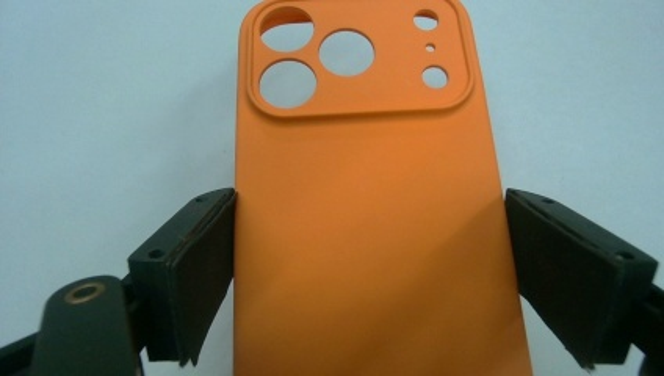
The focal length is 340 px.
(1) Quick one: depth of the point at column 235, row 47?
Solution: Roughly 17.8 centimetres.
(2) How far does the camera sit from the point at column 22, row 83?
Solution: Roughly 17.3 centimetres.
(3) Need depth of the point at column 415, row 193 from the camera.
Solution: Roughly 8.5 centimetres.
